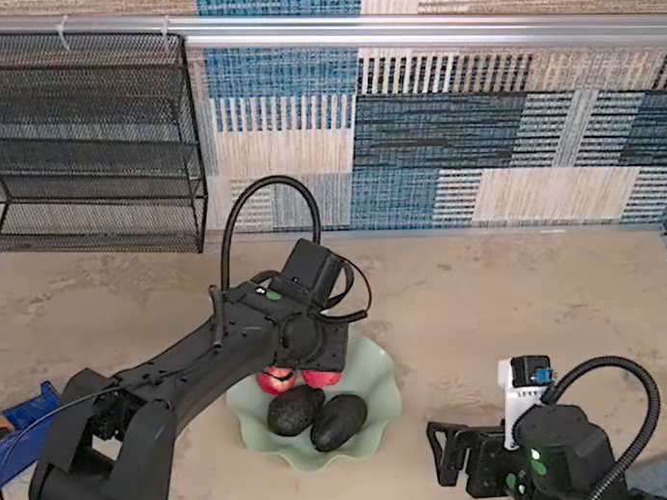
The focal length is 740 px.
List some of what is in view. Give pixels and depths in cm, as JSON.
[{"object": "black mesh shelf rack", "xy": [57, 141], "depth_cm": 113.2}]
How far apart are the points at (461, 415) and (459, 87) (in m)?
0.473
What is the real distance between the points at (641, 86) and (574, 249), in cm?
27.2
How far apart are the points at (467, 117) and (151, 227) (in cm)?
54.5
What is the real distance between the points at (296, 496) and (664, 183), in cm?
79.4
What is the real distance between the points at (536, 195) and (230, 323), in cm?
73.9
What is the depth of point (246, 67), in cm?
103.4
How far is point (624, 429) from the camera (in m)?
1.008
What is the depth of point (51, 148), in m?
1.135
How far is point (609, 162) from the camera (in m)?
1.185
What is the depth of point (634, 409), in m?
1.027
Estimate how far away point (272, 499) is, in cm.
93.8
